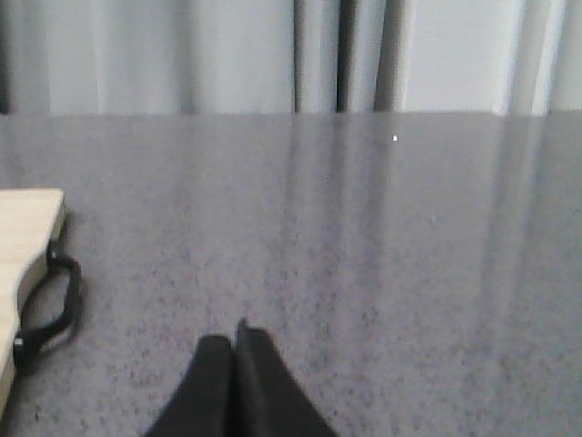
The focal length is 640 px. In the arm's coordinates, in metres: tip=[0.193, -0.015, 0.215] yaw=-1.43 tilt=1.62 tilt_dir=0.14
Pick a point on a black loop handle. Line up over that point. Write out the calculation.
Black loop handle: pixel (50, 305)
Going straight down, the gripper lands: below the image
Error right in the image ≈ -0.102 m
Error up in the image ≈ 0.206 m
Image right, in the arm's axes = (cos(yaw), sin(yaw)) = (cos(-1.43), sin(-1.43)) = (0.140, -0.990)
Image up, in the arm's axes = (-sin(yaw), cos(yaw)) = (0.990, 0.140)
Move = error right × image right + error up × image up = -0.102 × (0.140, -0.990) + 0.206 × (0.990, 0.140) = (0.190, 0.130) m
Goal = tip + move = (0.193, -0.015) + (0.190, 0.130) = (0.383, 0.115) m
Length of the move = √(0.190² + 0.130²) = 0.230 m
Lined up before moving (within 0.02 m)? 0.230 ≥ 0.02, so no
